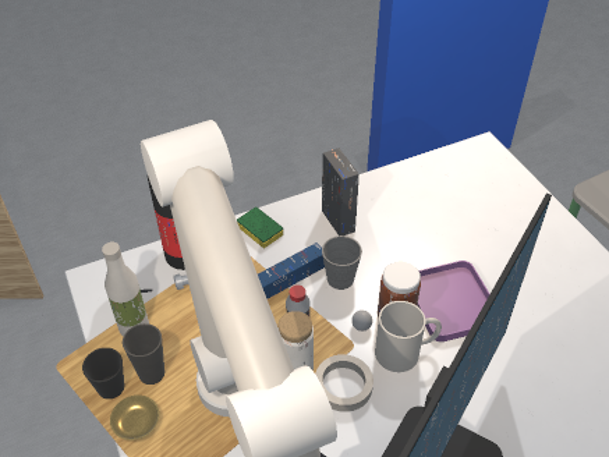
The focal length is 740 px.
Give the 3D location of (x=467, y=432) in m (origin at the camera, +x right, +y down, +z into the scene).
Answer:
(0.273, 0.345, 1.277)

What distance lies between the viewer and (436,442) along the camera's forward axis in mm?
1025

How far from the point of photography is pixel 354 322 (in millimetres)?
1408

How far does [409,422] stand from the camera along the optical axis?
1289 mm

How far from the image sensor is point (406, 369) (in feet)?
4.479

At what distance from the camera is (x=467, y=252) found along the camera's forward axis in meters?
1.561

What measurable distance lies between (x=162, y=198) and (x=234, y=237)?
120 millimetres

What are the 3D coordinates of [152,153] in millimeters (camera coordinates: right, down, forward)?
(-202, -99, 977)

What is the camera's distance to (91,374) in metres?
1.311

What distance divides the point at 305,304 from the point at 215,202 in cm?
45.4

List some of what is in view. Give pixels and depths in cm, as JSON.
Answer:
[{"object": "bottle", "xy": [123, 290], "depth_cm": 131.1}, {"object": "box", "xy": [339, 191], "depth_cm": 150.2}, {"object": "tray", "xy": [452, 298], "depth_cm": 147.7}]

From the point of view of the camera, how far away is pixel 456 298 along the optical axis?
147.7 cm

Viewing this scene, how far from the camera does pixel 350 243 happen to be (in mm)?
1477
